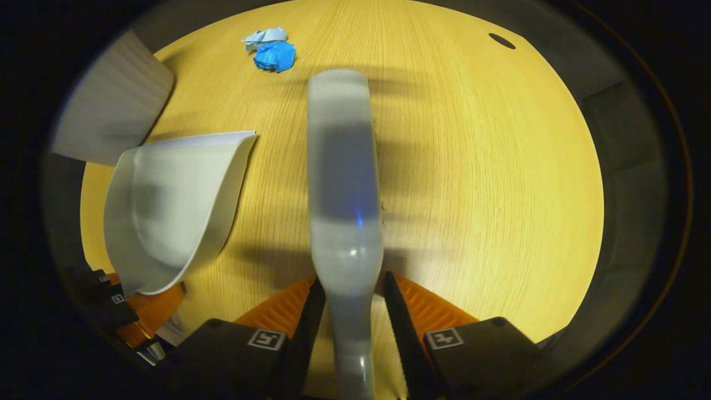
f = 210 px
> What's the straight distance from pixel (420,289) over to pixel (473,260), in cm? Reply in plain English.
The 3D distance between pixel (420,289) and pixel (473,260) comes to 5.5 centimeters.
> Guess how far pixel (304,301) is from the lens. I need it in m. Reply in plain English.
The camera is separated from pixel (304,301) by 0.094 meters.
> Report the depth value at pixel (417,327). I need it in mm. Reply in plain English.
Pixel (417,327) appears at a camera distance of 71 millimeters.
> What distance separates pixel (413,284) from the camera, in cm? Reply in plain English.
The depth of pixel (413,284) is 10.8 centimeters.
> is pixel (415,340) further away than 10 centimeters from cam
No
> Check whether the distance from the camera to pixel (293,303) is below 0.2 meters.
Yes
